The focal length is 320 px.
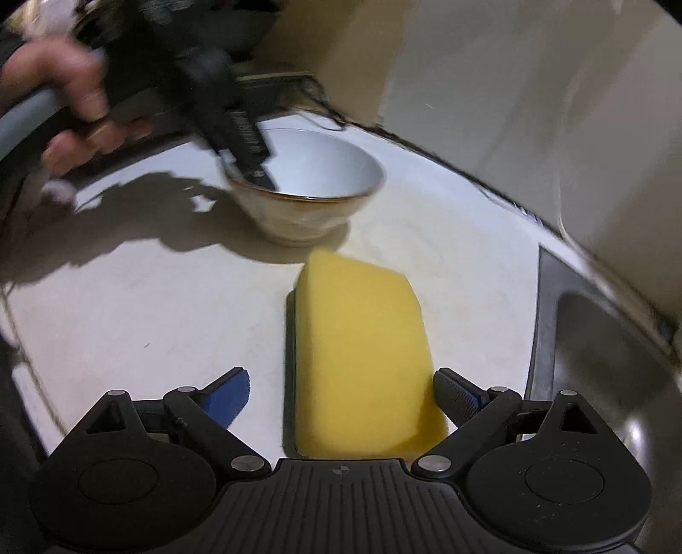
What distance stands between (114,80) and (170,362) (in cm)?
16.1

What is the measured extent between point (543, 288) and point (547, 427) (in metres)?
0.315

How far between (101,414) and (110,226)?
8.24 inches

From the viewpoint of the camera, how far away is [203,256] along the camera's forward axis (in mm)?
214

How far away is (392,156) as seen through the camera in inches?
16.99

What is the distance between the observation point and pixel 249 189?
182mm

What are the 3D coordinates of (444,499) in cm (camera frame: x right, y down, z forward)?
(1.8, 3.6, 4.6)

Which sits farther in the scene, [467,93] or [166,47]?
[467,93]

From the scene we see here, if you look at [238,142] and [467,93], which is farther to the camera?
[467,93]

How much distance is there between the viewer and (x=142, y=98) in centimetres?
12.7

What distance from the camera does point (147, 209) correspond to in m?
0.231

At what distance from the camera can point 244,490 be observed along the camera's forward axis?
0.048 meters

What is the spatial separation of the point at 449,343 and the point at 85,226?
309 millimetres

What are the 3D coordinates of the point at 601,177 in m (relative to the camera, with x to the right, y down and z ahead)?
(0.348, -0.157, 0.296)

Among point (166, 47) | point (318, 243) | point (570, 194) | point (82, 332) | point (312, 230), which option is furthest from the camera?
point (570, 194)

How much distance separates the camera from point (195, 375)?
157mm

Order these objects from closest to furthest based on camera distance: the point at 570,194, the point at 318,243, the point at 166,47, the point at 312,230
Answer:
1. the point at 166,47
2. the point at 312,230
3. the point at 318,243
4. the point at 570,194

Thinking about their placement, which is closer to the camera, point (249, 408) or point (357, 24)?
point (249, 408)

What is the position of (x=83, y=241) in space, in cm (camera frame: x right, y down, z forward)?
(-20.5, -4.3, 19.0)

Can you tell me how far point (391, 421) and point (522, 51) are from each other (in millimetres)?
443

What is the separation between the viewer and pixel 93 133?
12.5 cm

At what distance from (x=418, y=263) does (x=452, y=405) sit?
7.11 inches

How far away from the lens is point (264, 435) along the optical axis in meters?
0.147
